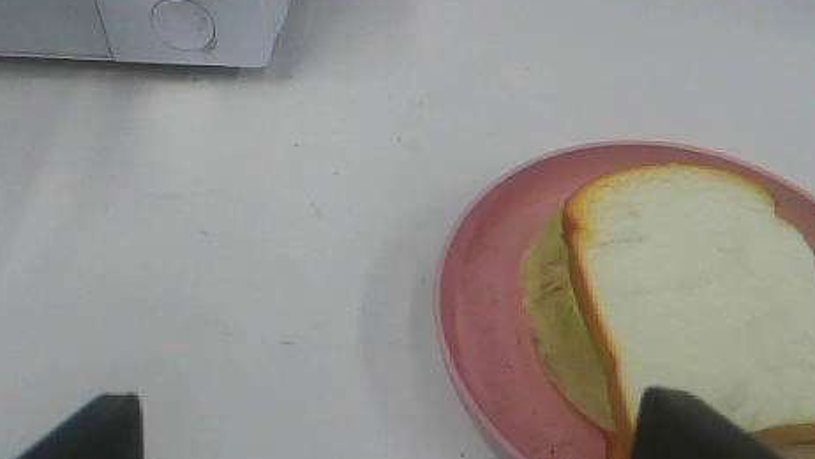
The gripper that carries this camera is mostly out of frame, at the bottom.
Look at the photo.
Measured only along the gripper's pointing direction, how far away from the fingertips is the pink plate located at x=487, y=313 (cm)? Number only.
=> 27.2
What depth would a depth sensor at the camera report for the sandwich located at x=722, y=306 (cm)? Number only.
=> 36.7
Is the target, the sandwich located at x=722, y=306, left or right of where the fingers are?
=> right
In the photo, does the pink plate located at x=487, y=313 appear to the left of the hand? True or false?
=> False
